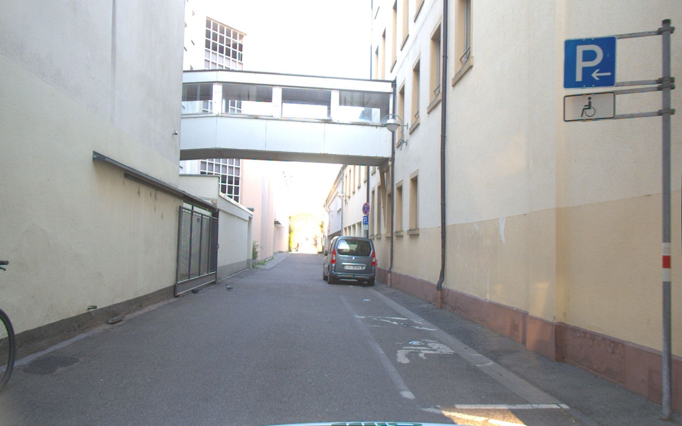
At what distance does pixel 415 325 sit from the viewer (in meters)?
10.8

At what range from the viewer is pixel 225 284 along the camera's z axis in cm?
1931

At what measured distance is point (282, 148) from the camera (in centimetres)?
2042

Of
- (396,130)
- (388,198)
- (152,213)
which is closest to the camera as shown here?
(152,213)

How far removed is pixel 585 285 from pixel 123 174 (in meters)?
6.84

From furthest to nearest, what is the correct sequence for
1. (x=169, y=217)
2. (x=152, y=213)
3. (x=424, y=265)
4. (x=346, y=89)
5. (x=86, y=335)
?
(x=346, y=89) > (x=424, y=265) > (x=169, y=217) > (x=152, y=213) > (x=86, y=335)

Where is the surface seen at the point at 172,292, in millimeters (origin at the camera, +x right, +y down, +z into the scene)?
(-3851, 1743, 12674)

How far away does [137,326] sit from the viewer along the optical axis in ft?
29.5

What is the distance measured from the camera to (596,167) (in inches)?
244

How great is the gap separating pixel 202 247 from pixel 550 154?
441 inches

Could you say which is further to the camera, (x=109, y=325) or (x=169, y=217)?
(x=169, y=217)

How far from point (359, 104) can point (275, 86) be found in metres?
3.80

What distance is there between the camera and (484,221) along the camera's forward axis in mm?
10097

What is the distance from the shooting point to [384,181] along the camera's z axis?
75.3 feet

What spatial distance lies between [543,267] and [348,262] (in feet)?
47.6

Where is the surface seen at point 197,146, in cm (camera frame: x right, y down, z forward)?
(-524, -210, 2013)

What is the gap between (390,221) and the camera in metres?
22.5

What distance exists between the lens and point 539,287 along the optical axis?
291 inches

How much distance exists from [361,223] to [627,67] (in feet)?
95.2

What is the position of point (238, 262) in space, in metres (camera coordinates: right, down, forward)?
(-4.80, 2.26, 25.51)

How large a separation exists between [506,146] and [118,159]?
6075mm

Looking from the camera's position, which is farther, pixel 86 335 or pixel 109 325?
pixel 109 325

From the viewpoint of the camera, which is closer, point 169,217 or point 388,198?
point 169,217
